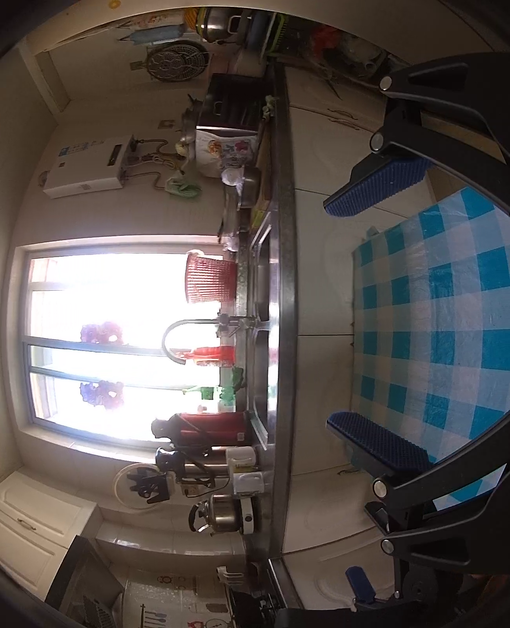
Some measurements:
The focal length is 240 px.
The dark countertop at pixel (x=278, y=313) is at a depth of 56 cm.
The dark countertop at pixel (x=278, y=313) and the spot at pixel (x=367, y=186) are 48 cm apart.
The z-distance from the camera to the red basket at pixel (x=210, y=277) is 102 cm.
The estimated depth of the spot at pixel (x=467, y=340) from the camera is 27 cm.
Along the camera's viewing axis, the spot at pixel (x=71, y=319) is 107 cm out.
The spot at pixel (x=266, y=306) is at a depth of 89 cm.
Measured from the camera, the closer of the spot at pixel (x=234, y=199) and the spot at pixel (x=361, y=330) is the spot at pixel (x=361, y=330).
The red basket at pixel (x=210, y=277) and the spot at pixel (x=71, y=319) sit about 88 cm from each other.
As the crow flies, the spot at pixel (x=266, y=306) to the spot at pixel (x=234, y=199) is 45 cm.
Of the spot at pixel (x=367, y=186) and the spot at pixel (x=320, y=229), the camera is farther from the spot at pixel (x=320, y=229).
